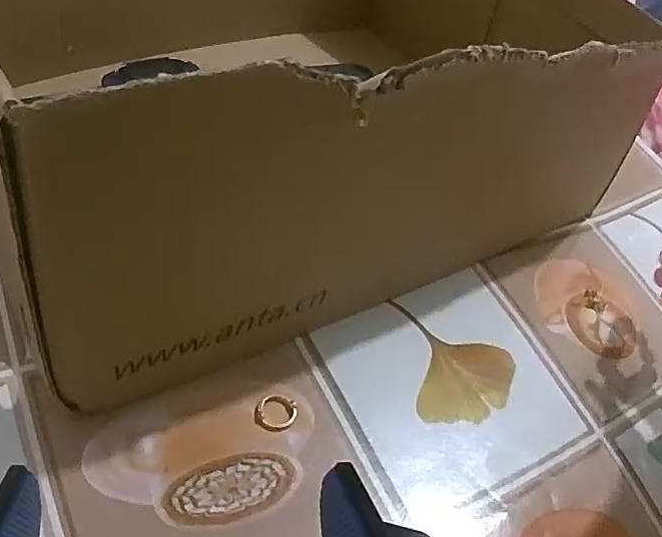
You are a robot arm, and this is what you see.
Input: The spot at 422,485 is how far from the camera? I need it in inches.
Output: Roughly 7.5 in.
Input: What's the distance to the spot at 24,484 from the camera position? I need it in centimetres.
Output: 9.7 cm from the camera.
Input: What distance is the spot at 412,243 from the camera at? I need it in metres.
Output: The camera is 0.218 m from the spot at 412,243.
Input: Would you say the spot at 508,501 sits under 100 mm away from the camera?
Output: no
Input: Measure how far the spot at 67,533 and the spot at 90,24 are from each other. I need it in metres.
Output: Looks like 0.267 m.
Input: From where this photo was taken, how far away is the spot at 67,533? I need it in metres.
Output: About 0.151 m from the camera.
